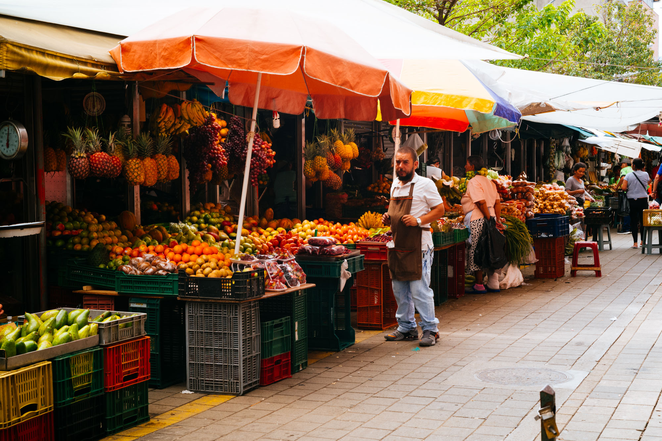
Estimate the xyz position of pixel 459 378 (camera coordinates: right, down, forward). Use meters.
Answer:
(1.17, 1.44, 5.97)

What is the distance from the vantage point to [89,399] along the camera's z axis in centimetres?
451

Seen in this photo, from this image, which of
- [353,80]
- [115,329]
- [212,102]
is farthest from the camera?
[212,102]

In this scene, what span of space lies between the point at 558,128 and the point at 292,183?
9573 millimetres

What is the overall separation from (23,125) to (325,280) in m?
3.39

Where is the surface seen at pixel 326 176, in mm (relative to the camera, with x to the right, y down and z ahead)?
(-66, -701, 10539)

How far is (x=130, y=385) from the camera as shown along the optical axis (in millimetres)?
4809

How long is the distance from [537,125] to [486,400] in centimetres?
1366

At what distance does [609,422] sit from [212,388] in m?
3.19

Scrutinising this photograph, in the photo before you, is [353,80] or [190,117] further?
[190,117]

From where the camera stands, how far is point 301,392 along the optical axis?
5.72m

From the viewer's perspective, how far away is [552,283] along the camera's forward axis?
11.8 metres

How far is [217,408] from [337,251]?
232cm

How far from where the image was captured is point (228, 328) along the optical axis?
5.53 metres

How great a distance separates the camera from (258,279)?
5.68m

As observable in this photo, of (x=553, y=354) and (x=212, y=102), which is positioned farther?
(x=212, y=102)

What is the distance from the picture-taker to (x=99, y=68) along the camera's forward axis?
568 cm

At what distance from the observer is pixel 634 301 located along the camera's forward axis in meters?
9.80

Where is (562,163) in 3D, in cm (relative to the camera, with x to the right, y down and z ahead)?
(813, -198, 2303)

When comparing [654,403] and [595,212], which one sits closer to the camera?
[654,403]

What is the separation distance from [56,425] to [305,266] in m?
3.26

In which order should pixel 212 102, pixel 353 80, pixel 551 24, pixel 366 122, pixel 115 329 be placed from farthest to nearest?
pixel 551 24 → pixel 366 122 → pixel 212 102 → pixel 353 80 → pixel 115 329

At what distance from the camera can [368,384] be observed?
592cm
